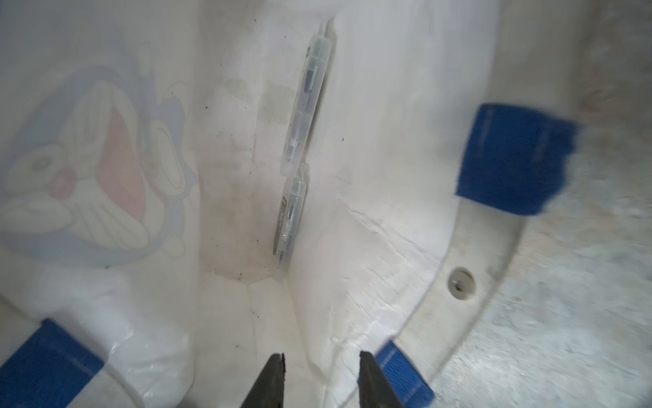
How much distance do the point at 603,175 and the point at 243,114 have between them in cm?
29.0

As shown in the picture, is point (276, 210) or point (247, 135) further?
point (276, 210)

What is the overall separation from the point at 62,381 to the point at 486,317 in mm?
272

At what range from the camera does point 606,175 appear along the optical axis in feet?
0.472

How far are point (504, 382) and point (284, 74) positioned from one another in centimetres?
32.4

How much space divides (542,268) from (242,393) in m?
0.225

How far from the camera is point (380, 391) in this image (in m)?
0.070

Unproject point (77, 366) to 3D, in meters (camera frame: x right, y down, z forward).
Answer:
(-0.135, 0.082, 0.128)

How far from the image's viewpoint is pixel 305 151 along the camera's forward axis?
0.292 m

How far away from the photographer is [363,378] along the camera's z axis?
8.2 centimetres

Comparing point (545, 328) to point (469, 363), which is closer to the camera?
point (545, 328)

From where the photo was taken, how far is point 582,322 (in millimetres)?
154

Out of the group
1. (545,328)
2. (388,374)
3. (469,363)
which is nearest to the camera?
(388,374)

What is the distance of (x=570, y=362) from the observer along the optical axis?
15.9 centimetres

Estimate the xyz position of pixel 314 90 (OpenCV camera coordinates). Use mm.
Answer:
(-13, -111, 271)

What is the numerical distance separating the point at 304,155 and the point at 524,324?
24.2 centimetres

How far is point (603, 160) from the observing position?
14.4 centimetres

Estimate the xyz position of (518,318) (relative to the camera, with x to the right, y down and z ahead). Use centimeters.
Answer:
(13.7, 7.6, 17.7)

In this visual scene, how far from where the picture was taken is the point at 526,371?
0.176m

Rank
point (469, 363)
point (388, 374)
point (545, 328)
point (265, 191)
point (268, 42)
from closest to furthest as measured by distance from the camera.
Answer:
point (388, 374) < point (545, 328) < point (469, 363) < point (268, 42) < point (265, 191)

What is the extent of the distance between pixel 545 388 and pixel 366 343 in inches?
5.08

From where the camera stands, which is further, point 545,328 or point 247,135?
point 247,135

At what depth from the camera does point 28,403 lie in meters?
0.116
